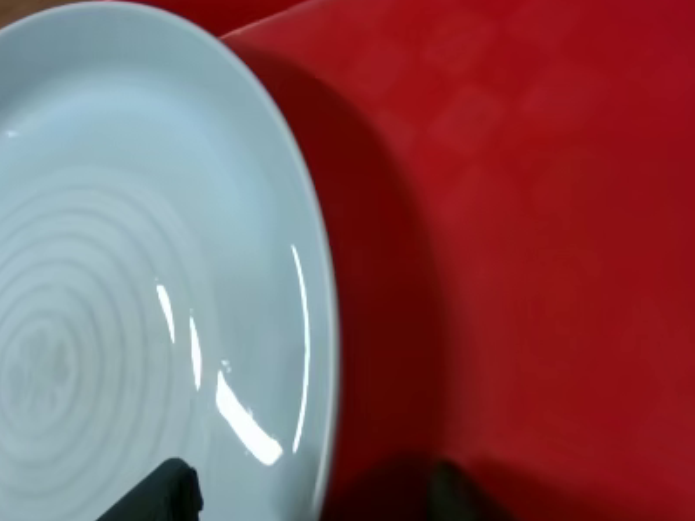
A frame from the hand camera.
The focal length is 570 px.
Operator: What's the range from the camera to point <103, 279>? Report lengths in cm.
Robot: 14.0
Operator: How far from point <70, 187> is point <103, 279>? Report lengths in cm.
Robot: 3.2
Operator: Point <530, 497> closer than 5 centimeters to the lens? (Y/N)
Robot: N
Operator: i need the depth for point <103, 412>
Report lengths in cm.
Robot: 13.0
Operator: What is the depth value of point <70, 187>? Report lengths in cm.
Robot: 15.2
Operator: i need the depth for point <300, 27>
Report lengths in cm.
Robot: 13.9
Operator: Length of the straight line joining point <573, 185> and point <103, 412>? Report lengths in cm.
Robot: 11.3
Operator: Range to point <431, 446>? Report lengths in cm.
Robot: 10.4
